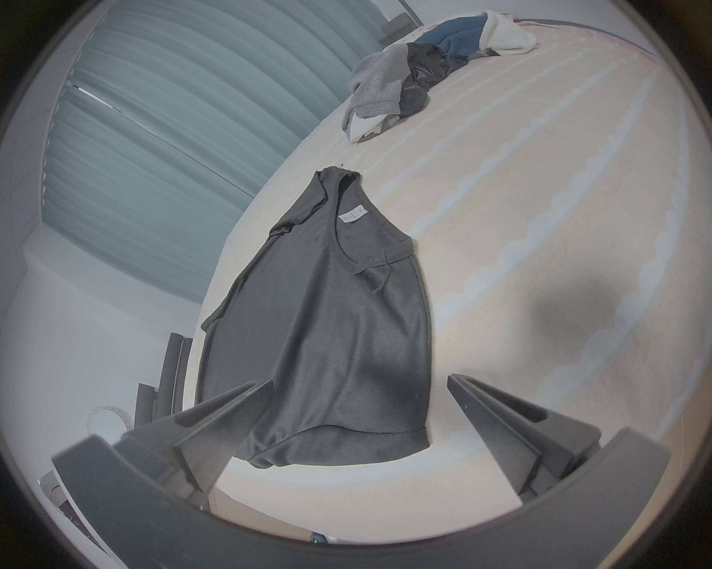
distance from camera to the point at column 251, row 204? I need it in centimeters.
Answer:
110.8 cm
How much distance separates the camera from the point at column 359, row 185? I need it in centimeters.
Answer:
24.5 cm
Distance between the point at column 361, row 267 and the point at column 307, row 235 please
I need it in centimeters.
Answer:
14.4 cm
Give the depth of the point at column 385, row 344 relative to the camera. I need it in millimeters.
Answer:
134 mm
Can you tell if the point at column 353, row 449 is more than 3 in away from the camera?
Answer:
yep
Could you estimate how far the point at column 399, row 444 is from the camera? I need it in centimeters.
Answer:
9.5 cm
